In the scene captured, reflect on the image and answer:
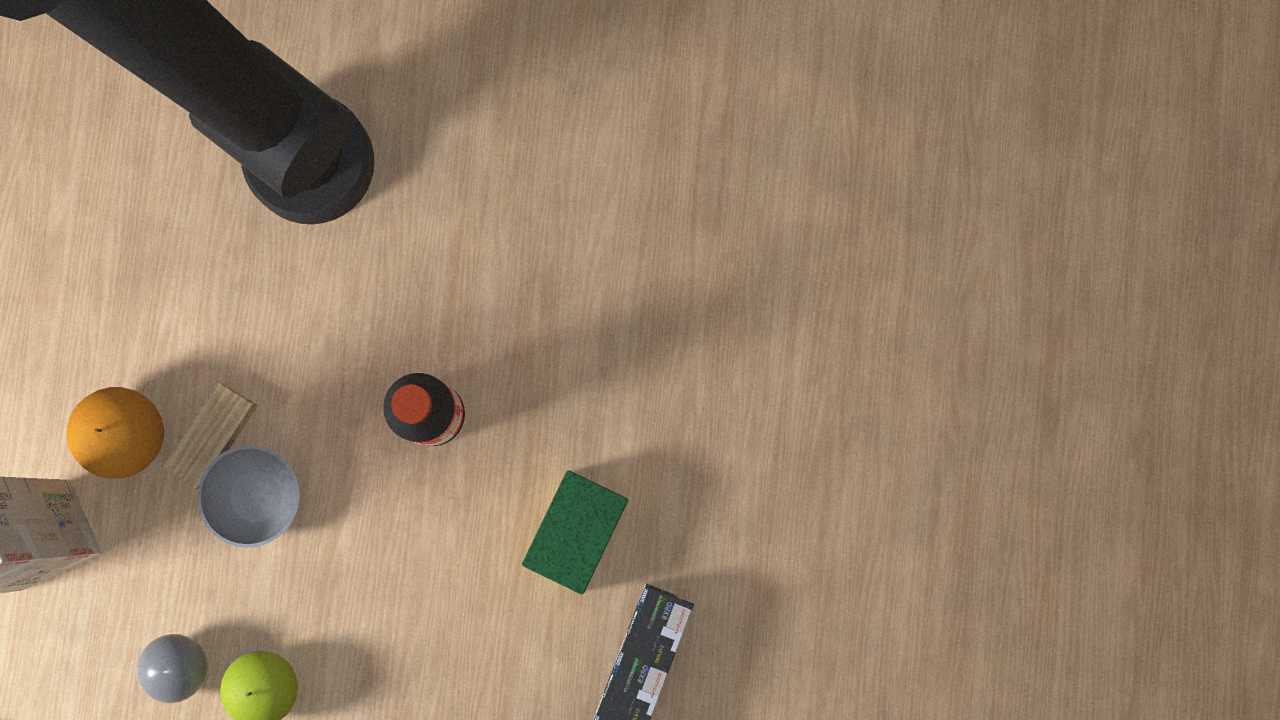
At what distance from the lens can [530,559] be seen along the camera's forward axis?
121.8 centimetres

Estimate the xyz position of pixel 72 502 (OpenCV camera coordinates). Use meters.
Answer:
(-0.482, 0.121, 1.243)

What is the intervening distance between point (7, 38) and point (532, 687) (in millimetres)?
737

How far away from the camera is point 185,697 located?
3.964 feet

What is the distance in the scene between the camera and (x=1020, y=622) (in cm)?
125.7

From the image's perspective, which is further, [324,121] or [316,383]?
[316,383]

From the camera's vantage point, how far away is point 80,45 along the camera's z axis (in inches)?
51.19

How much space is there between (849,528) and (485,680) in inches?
13.32

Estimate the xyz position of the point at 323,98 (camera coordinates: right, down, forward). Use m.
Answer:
(-0.243, -0.201, 1.124)

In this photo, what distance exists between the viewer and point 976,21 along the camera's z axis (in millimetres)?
1309

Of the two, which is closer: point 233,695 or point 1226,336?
point 233,695

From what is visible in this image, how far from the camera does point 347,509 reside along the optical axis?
49.67 inches

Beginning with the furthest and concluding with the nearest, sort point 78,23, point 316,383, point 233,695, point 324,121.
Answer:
point 316,383, point 233,695, point 324,121, point 78,23

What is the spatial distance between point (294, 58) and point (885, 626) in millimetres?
719

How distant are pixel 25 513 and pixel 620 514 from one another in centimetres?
46.9

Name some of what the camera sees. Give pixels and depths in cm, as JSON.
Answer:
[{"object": "bottle", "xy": [423, 410], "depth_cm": 114.0}, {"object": "bowl", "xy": [248, 496], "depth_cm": 125.8}]

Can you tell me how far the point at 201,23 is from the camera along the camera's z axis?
0.875m

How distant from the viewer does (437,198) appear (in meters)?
1.289
